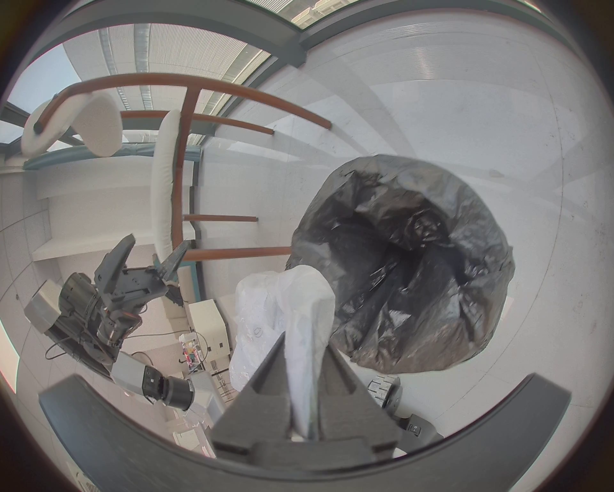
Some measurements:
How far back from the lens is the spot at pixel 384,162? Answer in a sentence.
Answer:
The z-distance from the camera to the spot at pixel 384,162 is 131 millimeters.
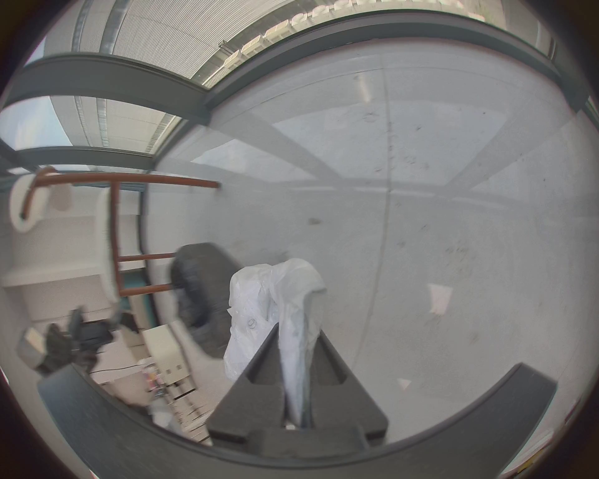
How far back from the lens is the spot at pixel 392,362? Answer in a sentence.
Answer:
The z-distance from the camera to the spot at pixel 392,362 is 299 millimeters.
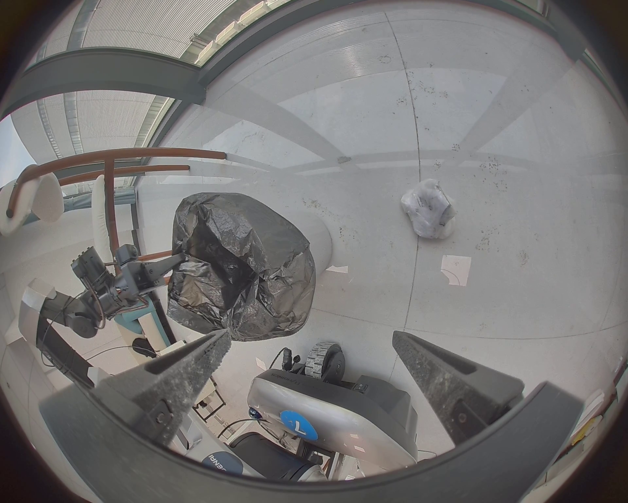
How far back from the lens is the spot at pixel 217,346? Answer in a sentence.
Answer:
The z-distance from the camera to the spot at pixel 217,346 is 77 millimeters.
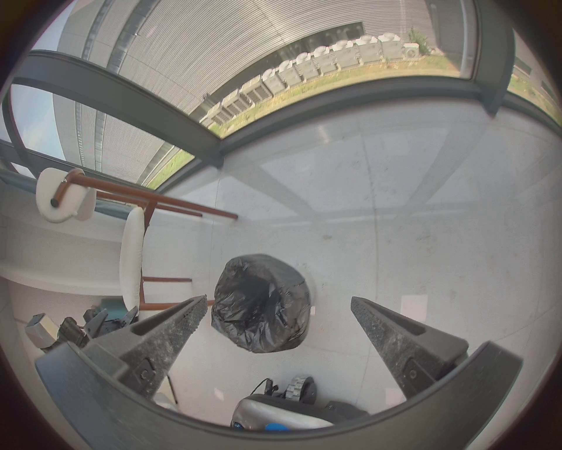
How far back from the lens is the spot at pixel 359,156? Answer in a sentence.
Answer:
The z-distance from the camera to the spot at pixel 359,156 is 484 millimeters.
